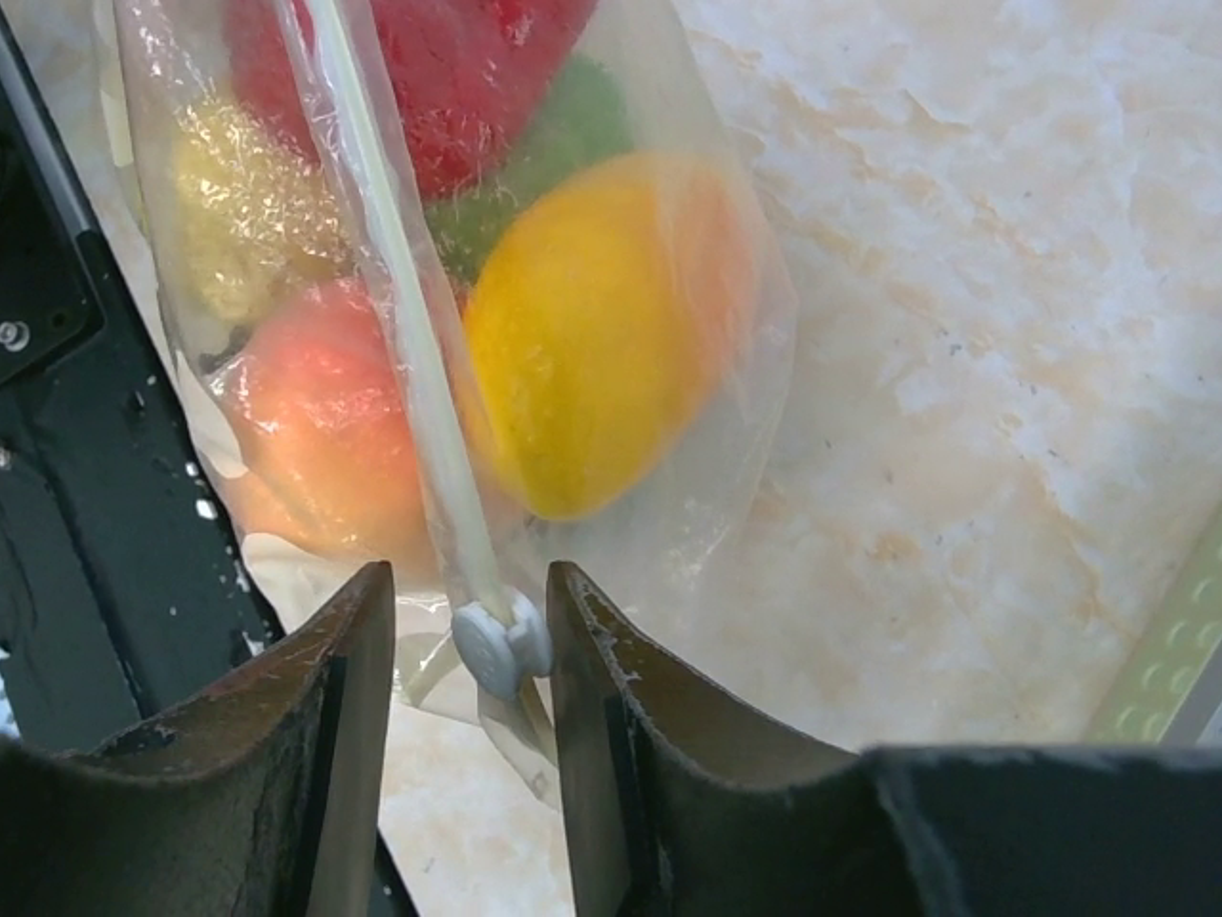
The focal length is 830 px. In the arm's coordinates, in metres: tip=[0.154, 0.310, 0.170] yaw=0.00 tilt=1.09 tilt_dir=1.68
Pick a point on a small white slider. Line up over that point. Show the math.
Small white slider: at (503, 646)
Where the gripper would land: (471, 578)
Gap right in the picture ≈ 0.009 m
Gap up in the picture ≈ -0.012 m
Picture right, in the arm's axes = (cos(yaw), sin(yaw)) = (cos(0.00), sin(0.00)) = (1.000, 0.000)
Picture up, in the arm's axes = (-sin(yaw), cos(yaw)) = (0.000, 1.000)
Move = gap right × picture right + gap up × picture up = 0.009 × (1.000, 0.000) + (-0.012) × (0.000, 1.000) = (0.009, -0.012) m
Goal = tip + move = (0.154, 0.310) + (0.009, -0.012) = (0.163, 0.298) m
Distance to move = √(0.009² + (-0.012)²) = 0.015 m
Lined up to begin with (within 0.02 m)? 0.015 < 0.02, so yes
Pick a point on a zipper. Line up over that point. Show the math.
Zipper: at (390, 251)
Where the gripper would land: (471, 578)
Gap right in the picture ≈ -0.005 m
Gap up in the picture ≈ 0.046 m
Picture right, in the arm's axes = (cos(yaw), sin(yaw)) = (cos(0.00), sin(0.00)) = (1.000, 0.000)
Picture up, in the arm's axes = (-sin(yaw), cos(yaw)) = (0.000, 1.000)
Move = gap right × picture right + gap up × picture up = -0.005 × (1.000, 0.000) + 0.046 × (0.000, 1.000) = (-0.005, 0.046) m
Goal = tip + move = (0.154, 0.310) + (-0.005, 0.046) = (0.149, 0.356) m
Distance to move = √((-0.005)² + 0.046²) = 0.046 m
Lined up to begin with (within 0.02 m)? 0.046 ≥ 0.02, so no
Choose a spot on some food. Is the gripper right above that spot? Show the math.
Food: at (590, 352)
Where the gripper would land: (471, 578)
Gap right in the picture ≈ 0.021 m
Gap up in the picture ≈ 0.046 m
Picture right, in the arm's axes = (cos(yaw), sin(yaw)) = (cos(0.00), sin(0.00)) = (1.000, 0.000)
Picture up, in the arm's axes = (-sin(yaw), cos(yaw)) = (0.000, 1.000)
Move = gap right × picture right + gap up × picture up = 0.021 × (1.000, 0.000) + 0.046 × (0.000, 1.000) = (0.021, 0.046) m
Goal = tip + move = (0.154, 0.310) + (0.021, 0.046) = (0.175, 0.356) m
Distance to move = √(0.021² + 0.046²) = 0.051 m
Lined up (within 0.02 m)? 0.051 ≥ 0.02, so no
